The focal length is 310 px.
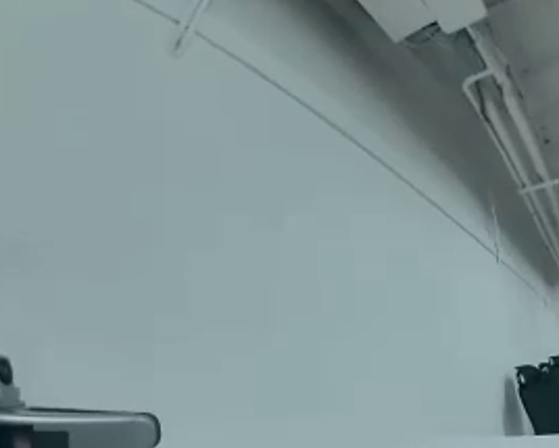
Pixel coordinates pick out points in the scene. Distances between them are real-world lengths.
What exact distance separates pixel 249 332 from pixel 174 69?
734 mm

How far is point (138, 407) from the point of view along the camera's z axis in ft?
1.885

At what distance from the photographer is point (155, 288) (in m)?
0.698

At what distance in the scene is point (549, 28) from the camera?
176.9 cm

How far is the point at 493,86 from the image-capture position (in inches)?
66.13

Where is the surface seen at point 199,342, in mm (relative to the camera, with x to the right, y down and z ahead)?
(-187, 248, 701)

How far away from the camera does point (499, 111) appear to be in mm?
1765

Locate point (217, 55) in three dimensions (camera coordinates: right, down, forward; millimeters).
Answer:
(-218, -527, 1052)

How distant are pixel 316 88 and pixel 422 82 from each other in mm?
1361

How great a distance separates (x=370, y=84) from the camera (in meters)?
1.732

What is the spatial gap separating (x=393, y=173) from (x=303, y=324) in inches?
36.86

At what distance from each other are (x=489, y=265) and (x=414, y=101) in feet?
4.438

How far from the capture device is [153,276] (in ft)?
2.319

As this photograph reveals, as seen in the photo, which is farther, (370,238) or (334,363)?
(370,238)

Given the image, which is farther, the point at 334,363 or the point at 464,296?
the point at 464,296

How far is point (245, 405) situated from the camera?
0.688 m

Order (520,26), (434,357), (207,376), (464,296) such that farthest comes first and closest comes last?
(520,26), (464,296), (434,357), (207,376)

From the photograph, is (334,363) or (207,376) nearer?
(207,376)

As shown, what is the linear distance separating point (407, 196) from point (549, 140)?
270.1 centimetres

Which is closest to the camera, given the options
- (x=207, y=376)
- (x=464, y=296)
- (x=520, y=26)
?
(x=207, y=376)

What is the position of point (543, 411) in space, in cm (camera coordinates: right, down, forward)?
(176.2, 128.4, 138.8)

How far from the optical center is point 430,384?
110.8 centimetres

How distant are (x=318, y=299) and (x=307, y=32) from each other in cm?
124.0
